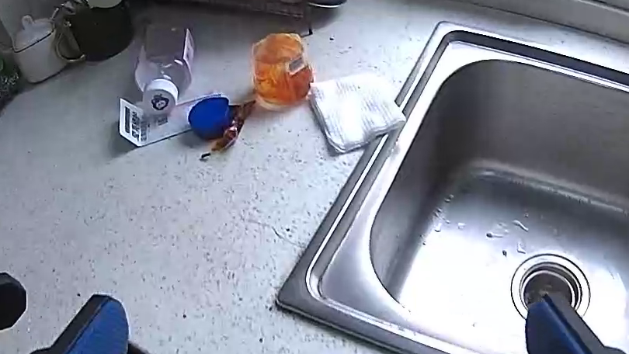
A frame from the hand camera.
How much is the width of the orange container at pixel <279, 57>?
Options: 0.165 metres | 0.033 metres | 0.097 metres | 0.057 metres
0.057 metres

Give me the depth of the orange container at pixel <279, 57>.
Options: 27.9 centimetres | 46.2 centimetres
46.2 centimetres

